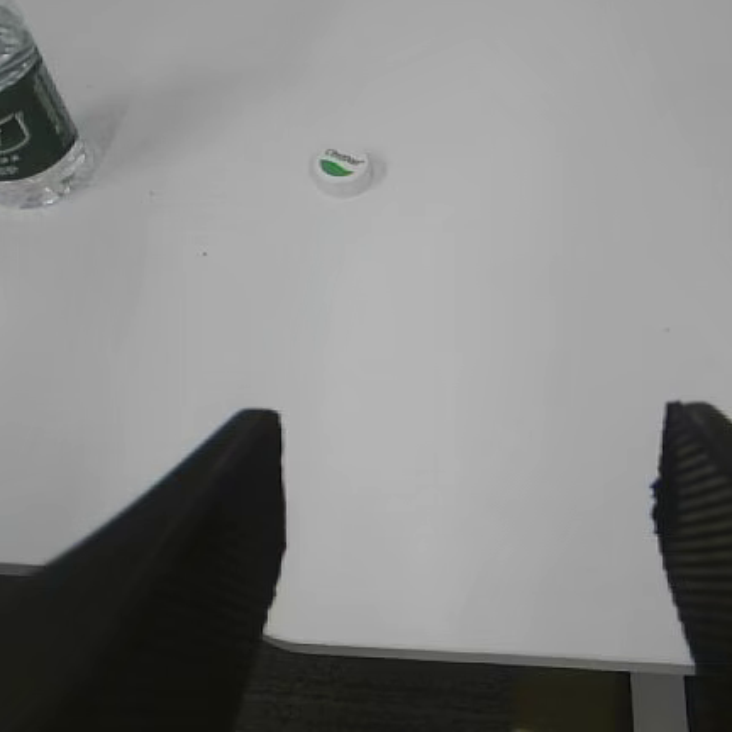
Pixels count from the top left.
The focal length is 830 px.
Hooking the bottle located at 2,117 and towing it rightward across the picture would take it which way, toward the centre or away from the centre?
toward the centre
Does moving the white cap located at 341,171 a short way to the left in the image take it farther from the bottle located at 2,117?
no
